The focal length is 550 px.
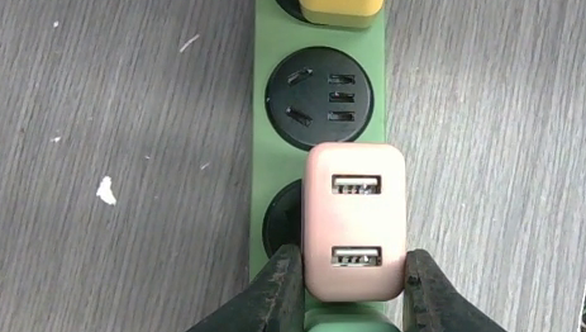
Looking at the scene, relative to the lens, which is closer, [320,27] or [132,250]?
[320,27]

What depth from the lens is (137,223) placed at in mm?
212

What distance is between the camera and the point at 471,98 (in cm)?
21.6

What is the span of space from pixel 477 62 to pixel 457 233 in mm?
70

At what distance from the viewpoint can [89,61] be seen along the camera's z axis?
221 millimetres

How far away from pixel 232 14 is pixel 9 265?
125 mm

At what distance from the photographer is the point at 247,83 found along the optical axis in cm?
21.9

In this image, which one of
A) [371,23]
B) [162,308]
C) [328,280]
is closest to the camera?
[328,280]

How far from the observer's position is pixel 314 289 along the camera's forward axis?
13.2 cm

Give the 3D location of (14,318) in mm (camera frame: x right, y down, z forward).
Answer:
(-100, 56, 208)

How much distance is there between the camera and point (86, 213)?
0.698ft

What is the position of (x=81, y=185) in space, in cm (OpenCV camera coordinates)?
(-7.8, 0.8, 21.4)

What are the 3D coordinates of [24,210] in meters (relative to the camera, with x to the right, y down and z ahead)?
(-0.098, 0.017, 0.213)

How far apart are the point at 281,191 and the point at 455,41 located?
0.100 metres

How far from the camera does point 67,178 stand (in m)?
0.215

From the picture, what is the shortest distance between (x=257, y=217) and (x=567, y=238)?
0.125 meters

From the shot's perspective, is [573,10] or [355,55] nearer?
[355,55]

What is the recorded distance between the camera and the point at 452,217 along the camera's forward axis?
20.9 cm

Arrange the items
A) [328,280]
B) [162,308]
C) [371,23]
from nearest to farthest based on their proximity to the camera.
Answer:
[328,280]
[371,23]
[162,308]

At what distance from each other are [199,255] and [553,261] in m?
0.138

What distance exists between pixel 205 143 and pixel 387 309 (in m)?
0.103

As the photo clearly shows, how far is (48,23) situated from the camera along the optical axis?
0.224 m
